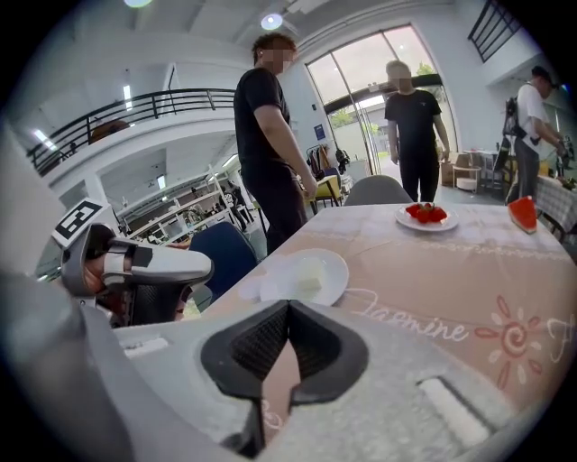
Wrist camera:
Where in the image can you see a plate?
[337, 272]
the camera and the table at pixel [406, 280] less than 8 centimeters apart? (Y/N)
N
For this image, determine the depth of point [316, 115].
~322.5 centimeters
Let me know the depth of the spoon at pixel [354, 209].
no spoon in view
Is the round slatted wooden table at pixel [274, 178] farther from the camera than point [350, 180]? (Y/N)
not visible
